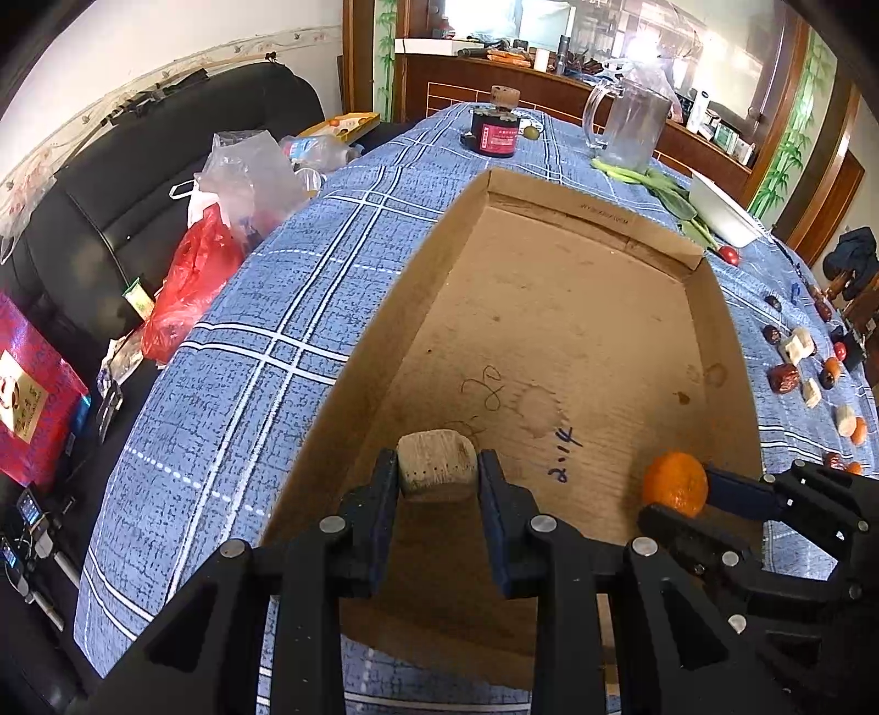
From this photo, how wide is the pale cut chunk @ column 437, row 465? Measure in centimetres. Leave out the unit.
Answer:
2.6
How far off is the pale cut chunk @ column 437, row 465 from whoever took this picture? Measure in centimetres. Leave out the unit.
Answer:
10.5
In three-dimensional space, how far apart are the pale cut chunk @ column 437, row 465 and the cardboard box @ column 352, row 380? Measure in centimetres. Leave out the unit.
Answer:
4.8
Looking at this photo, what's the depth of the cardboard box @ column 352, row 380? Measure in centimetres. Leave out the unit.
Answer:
12.8
